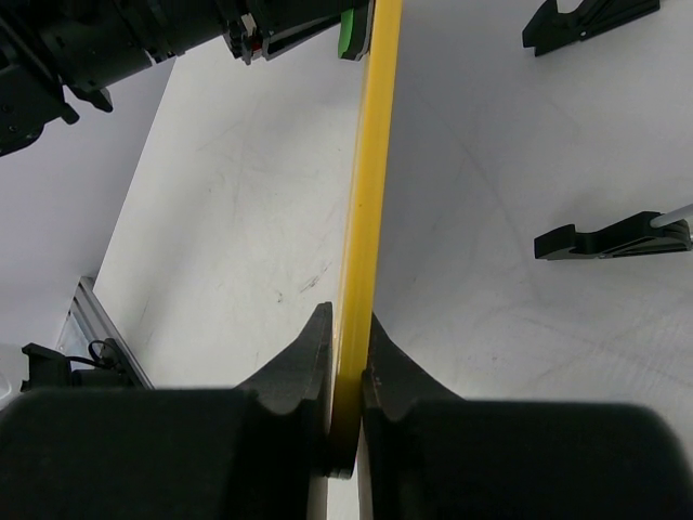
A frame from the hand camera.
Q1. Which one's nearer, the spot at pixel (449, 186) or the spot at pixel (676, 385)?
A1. spot at pixel (676, 385)

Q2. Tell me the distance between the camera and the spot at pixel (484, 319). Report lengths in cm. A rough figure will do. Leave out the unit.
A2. 28

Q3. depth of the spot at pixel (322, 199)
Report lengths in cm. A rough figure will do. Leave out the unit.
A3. 41

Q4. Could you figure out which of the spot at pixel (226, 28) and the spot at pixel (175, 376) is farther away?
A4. spot at pixel (175, 376)

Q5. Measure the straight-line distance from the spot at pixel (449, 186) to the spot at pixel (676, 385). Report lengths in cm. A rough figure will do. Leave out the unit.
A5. 18

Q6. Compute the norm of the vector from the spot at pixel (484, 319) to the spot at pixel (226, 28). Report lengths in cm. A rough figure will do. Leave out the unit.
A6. 26

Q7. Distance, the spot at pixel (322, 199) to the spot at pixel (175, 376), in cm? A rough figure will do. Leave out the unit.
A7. 30

